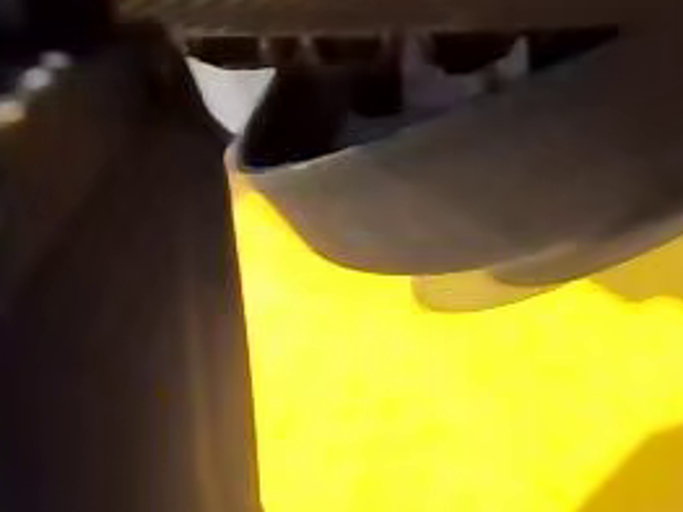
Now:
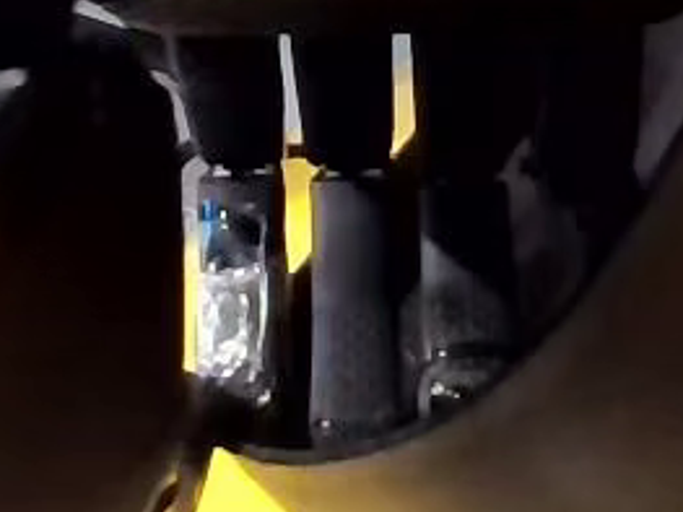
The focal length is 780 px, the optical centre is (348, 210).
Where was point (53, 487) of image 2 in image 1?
on the gripper
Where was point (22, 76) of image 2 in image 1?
on the gripper
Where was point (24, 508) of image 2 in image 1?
on the gripper
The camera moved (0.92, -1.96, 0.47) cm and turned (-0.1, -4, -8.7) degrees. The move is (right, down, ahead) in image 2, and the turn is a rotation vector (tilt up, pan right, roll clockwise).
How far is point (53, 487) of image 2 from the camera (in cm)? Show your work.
Match in image 1: it moves with the camera, so can't triangulate
Estimated depth: about 7.0 cm
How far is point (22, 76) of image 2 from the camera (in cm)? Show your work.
Match in image 1: it moves with the camera, so can't triangulate
Estimated depth: about 5.5 cm
